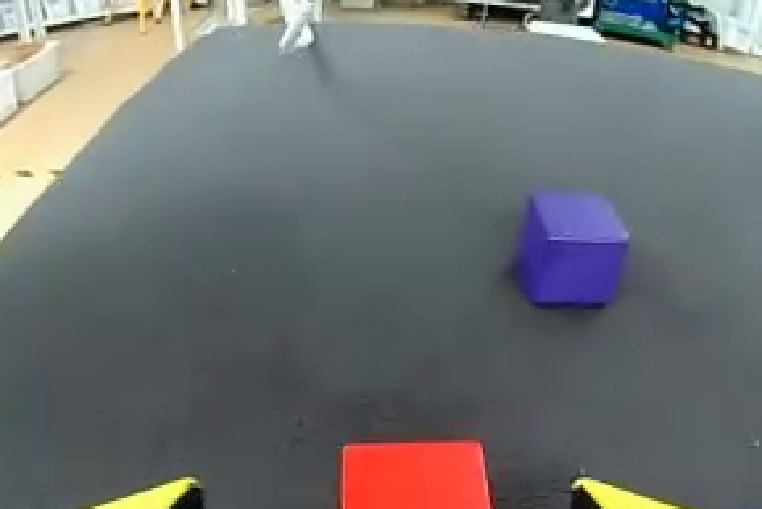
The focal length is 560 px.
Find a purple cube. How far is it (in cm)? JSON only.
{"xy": [576, 243], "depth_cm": 17.8}
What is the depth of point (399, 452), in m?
0.114
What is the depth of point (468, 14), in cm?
333.7
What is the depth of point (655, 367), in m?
0.173
